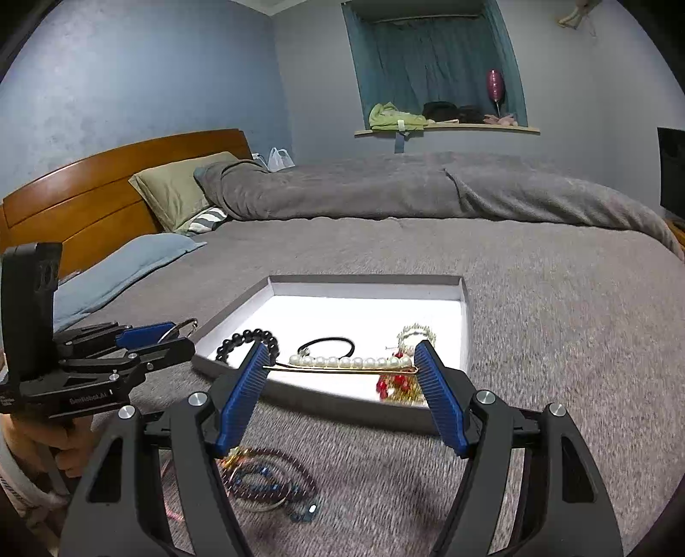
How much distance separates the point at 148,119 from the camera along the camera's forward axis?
0.983 metres

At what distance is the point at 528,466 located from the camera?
52 mm

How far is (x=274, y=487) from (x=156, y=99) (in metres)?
1.803

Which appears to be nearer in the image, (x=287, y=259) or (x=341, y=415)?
(x=341, y=415)

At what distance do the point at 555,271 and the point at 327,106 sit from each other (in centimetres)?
231.9

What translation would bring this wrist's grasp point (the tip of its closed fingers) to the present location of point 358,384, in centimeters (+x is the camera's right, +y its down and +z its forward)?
(1.6, 5.7, 9.4)

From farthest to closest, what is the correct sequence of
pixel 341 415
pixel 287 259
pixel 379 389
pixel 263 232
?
pixel 263 232 > pixel 287 259 > pixel 379 389 > pixel 341 415

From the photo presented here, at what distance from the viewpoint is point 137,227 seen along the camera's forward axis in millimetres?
956

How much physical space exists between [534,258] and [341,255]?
0.365 meters

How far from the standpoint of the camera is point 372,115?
76.07 inches

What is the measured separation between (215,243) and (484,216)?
81.2 cm

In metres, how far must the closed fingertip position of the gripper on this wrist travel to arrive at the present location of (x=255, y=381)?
0.048

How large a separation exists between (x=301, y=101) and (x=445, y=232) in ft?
7.314

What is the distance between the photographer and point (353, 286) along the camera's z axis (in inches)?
13.96

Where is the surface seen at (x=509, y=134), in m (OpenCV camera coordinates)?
(1.371, -1.170, 1.554)

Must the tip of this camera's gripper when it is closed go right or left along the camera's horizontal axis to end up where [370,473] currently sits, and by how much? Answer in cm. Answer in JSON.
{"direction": "right", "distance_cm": 2.0}

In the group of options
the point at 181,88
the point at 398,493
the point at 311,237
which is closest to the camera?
the point at 398,493

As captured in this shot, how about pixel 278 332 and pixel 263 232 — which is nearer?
pixel 278 332

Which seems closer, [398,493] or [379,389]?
[398,493]

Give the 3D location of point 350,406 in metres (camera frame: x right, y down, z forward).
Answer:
(0.008, 0.091, 0.174)

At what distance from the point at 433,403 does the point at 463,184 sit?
2.135ft

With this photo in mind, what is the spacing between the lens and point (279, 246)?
0.645m

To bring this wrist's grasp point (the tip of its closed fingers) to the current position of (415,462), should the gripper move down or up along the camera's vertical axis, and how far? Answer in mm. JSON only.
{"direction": "down", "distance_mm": 86}

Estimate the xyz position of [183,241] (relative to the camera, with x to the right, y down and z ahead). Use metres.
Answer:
(-0.536, -0.131, 0.786)

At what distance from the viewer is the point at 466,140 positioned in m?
1.743

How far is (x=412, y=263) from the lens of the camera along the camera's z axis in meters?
0.432

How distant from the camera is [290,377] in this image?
0.244 meters
